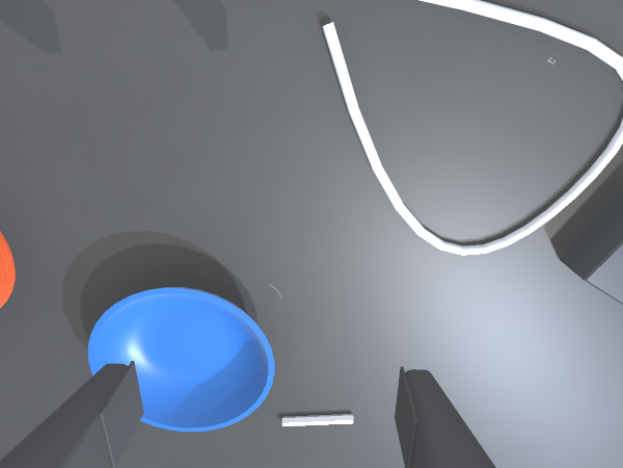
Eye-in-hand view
Q1. Should you shift left or right to be lined up with the driver bit? Tell me briefly.
A1. Right!

Q2. Should you shift left or right to be lined up with the bowl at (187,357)? Tell me briefly.
A2. Left!

Q3. Should you shift left or right to be lined up with the spot at (417,303)? Tell me briefly.
A3. Right!

Q4. Should you shift left or right to be lined up with the spot at (262,54)? Tell me briefly.
A4. Left!

Q5. How deep is the bowl relative to the fingertips, in the gripper's pointing direction? Answer in inches. Tell me briefly.
A5. The bowl is 4.6 inches ahead.

Q6. Give the along-axis distance from the fingertip plane to the spot at (417,303). Answer in inches. Tell me briefly.
A6. The spot at (417,303) is 4.9 inches ahead.

Q7. how far forward must the claw go to be level with the driver bit
Answer in inches. Tell me briefly.
A7. 4.8 inches or so.

